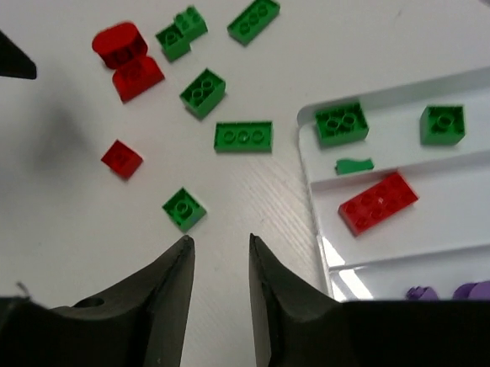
Farther from the gripper's fingertips: the small red studded plastic brick at pixel (389, 197) or the white divided plastic tray at pixel (443, 243)? The white divided plastic tray
With the square green brick at pixel (183, 210) as reference, answer right or left: where is the white divided plastic tray at pixel (443, 243) in the image? Right
Does a forward move of 9 centimetres take the gripper's fingertips past the square green brick at pixel (183, 210)? No
